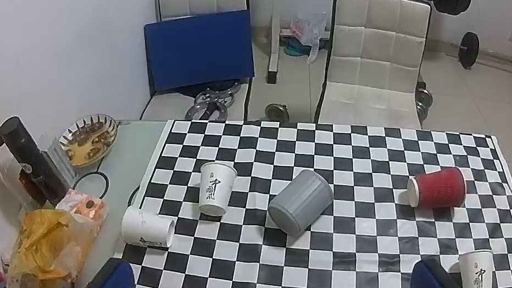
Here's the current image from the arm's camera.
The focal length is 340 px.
the yellow bag at (49, 256) is the destination; in depth from the camera, the red ribbed cup at (437, 188) goes closer
In the image, the grey cup at (300, 208) is, relative to the white cup at (148, 227), on the right.
The side of the image the yellow bag at (49, 256) must move toward to reach the red ribbed cup at (437, 188) is the right.
The snack dish at (88, 140), when compared with the grey cup at (300, 208) in the photo, sits on the left.
Along the image's vertical axis, the snack dish at (88, 140) is displaced from the white cup at (148, 227) in this direction: up.
In this shot, the vertical image direction of the grey cup at (300, 208) with respect to the snack dish at (88, 140) is down.
The yellow bag at (49, 256) is the target; the vertical direction the snack dish at (88, 140) needs to travel in the image is down.
Relative to the yellow bag at (49, 256), the snack dish at (88, 140) in camera depth is farther.
